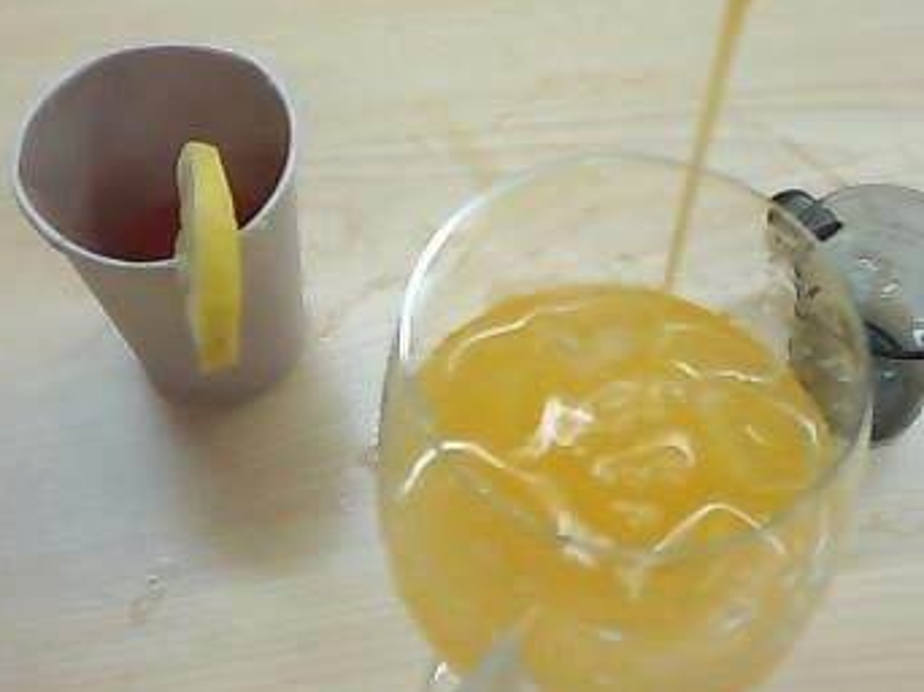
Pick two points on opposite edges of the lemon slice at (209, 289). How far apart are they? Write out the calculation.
Real size: about 5.2 cm
Edges: (202, 144), (214, 368)
Size in the image = sqrt((214 - 202)^2 + (368 - 144)^2) = 224 px
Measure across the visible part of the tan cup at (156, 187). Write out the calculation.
Real size: about 10.3 cm
Edges: (150, 47), (165, 393)
Size in the image = sqrt((165 - 150)^2 + (393 - 47)^2) = 346 px
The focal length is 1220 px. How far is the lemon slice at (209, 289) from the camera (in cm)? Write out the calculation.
Distance from the camera = focal length * real size / size in the image = 1220 * 5.2 / 224 = 28.3 cm
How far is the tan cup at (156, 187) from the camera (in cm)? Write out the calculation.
Distance from the camera = focal length * real size / size in the image = 1220 * 10.3 / 346 = 36.3 cm
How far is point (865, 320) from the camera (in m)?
0.338
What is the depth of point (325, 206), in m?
0.422
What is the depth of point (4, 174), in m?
0.427
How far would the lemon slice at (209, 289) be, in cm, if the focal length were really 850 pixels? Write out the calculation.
Distance from the camera = focal length * real size / size in the image = 850 * 5.2 / 224 = 19.7 cm
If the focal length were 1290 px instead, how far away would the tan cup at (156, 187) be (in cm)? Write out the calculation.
Distance from the camera = focal length * real size / size in the image = 1290 * 10.3 / 346 = 38.4 cm
